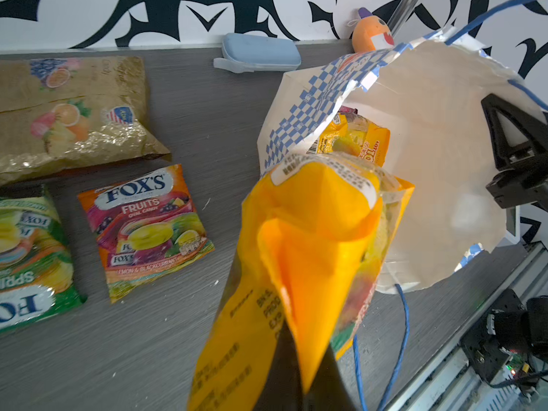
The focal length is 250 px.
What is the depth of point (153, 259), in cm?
33.0
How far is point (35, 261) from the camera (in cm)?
27.9
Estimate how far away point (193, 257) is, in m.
0.354
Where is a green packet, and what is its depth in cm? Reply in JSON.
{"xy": [5, 262], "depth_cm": 27.0}
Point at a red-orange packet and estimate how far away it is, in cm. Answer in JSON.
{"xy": [142, 218], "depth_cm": 34.2}
